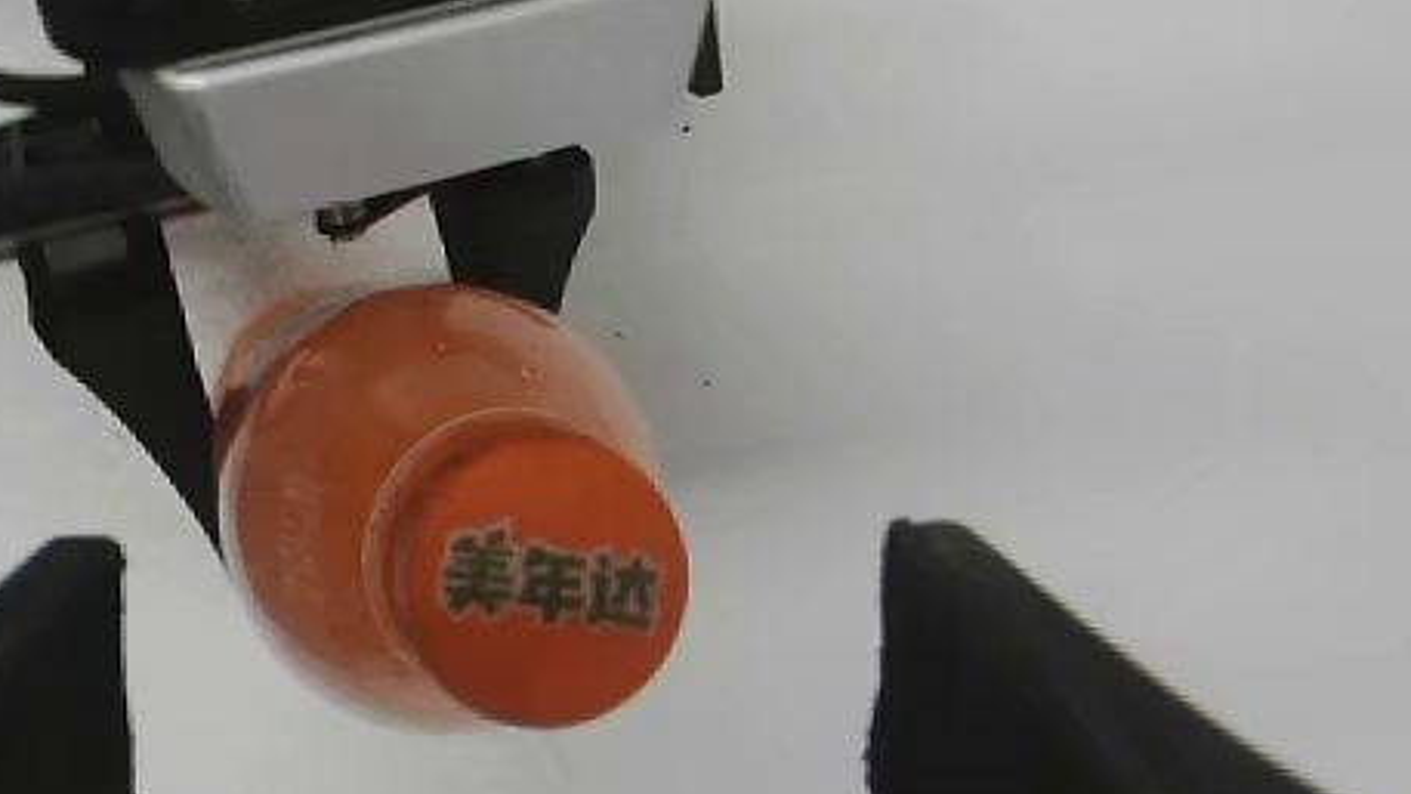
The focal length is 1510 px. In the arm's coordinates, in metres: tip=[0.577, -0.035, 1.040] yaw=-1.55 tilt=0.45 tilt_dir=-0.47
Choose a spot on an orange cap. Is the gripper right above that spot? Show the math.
Orange cap: pixel (538, 551)
Going straight down, the gripper lands at: (457, 596)
Error right in the image ≈ 0.007 m
Error up in the image ≈ 0.004 m
Image right, in the arm's axes = (cos(yaw), sin(yaw)) = (cos(-1.55), sin(-1.55)) = (0.021, -1.000)
Image up, in the arm's axes = (-sin(yaw), cos(yaw)) = (1.000, 0.021)
Move = error right · image right + error up · image up = 0.007 · (0.021, -1.000) + 0.004 · (1.000, 0.021) = (0.004, -0.007) m
Goal = tip + move = (0.577, -0.035) + (0.004, -0.007) = (0.581, -0.042) m
Length of the move = √(0.004² + (-0.007)²) = 0.008 m
Lined up (within 0.02 m)? 0.008 < 0.02, so yes
